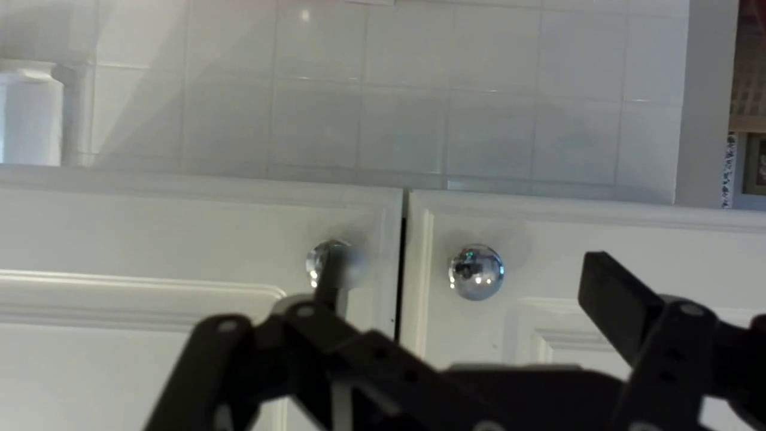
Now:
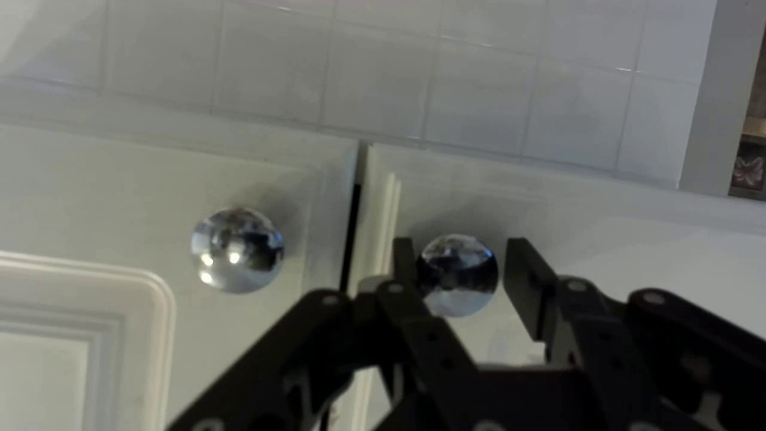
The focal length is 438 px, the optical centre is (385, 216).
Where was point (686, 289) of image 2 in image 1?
[642, 273]
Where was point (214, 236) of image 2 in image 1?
[317, 259]
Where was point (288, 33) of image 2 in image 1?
[326, 98]
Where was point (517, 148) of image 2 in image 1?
[527, 173]
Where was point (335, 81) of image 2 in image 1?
[367, 132]
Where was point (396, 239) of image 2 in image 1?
[434, 252]
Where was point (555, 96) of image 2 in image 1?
[555, 126]
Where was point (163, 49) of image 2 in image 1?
[228, 120]
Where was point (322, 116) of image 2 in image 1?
[358, 161]
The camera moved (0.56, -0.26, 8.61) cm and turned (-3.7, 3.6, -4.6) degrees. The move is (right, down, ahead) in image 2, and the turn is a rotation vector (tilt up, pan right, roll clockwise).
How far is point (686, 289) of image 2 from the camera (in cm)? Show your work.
Match in image 1: (642, 273)
Lens distortion: small
With the camera's turn undone = (642, 273) rotated by (3.7, -3.6, 4.6) degrees = (601, 262)
Disparity in x = 601 − 686 = -85 px
Pixels from centre = 601 − 385 = 216 px
Depth = (focal length × move right − pixels from centre × move ahead) / disparity = (438 × 0.56 − 216 × 8.61) / (-85) = (245.28 − 1859.76) / (-85) = -1614.48 / (-85) = 19.0 cm
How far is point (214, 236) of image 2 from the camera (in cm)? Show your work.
Match in image 1: (317, 259)
Lens distortion: small
With the camera's turn undone = (317, 259) rotated by (3.7, -3.6, 4.6) degrees = (287, 224)
Disparity in x = 287 − 214 = 73 px
Pixels from centre = 287 − 385 = -98 px
Depth = (focal length × move right − pixels from centre × move ahead) / disparity = (438 × 0.56 − (-98) × 8.61) / 73 = (245.28 − (-843.78)) / 73 = 1089.06 / 73 = 14.9 cm
